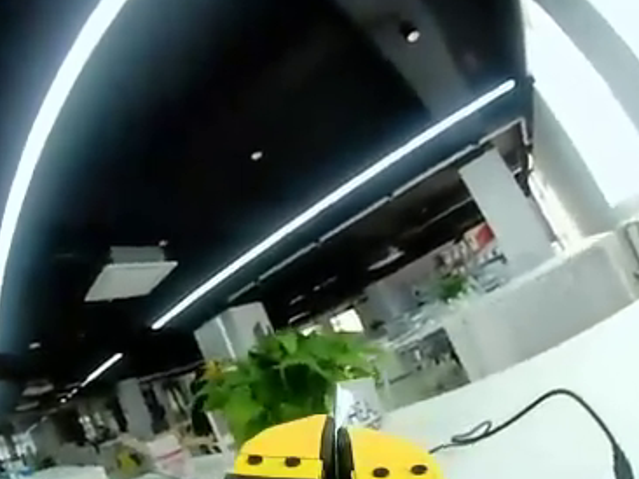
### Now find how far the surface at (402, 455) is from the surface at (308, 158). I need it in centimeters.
About 348.8 cm.

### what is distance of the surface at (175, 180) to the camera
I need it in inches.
About 118.5 in.

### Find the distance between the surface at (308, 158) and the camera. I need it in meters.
About 3.464 m.

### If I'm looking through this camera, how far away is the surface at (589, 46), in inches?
About 67.6 in.

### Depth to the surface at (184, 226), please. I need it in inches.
About 143.0 in.

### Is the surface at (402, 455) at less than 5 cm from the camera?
No.

